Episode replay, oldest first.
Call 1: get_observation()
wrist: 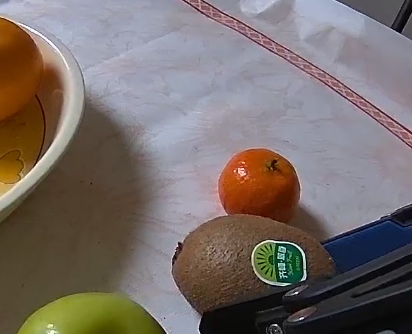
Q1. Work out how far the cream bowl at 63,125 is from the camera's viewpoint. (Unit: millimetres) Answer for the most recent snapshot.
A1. Around 197 mm

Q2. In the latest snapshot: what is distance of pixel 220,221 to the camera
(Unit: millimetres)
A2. Around 183 mm

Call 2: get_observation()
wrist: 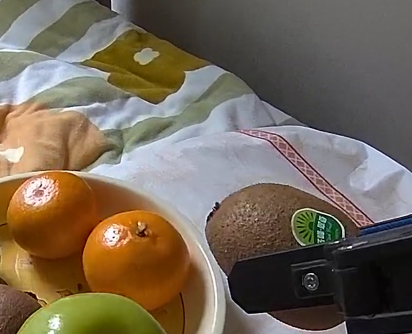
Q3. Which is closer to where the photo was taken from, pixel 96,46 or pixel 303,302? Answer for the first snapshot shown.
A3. Pixel 303,302

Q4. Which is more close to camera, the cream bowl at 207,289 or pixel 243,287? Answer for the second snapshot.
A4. Pixel 243,287

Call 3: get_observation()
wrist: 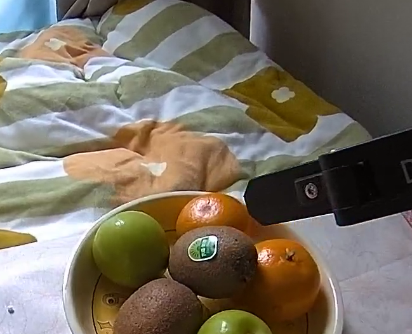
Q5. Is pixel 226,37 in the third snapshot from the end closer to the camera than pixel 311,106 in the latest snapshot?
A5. Yes

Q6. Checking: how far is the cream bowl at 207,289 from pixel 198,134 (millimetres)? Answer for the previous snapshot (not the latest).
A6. Around 482 mm

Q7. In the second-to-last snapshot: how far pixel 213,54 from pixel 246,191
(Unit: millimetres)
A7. Around 1072 mm

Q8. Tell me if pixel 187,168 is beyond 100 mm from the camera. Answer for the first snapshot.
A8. Yes

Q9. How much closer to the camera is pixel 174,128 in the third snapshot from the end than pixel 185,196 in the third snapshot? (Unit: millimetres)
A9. 132 mm

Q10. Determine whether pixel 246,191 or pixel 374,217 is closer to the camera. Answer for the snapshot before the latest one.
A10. Pixel 246,191

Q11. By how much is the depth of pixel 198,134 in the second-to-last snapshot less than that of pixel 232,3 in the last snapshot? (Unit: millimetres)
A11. 747 mm

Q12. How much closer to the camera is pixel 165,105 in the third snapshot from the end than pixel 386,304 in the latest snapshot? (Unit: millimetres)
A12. 98 mm

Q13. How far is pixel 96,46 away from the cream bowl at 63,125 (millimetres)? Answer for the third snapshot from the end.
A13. Around 132 mm

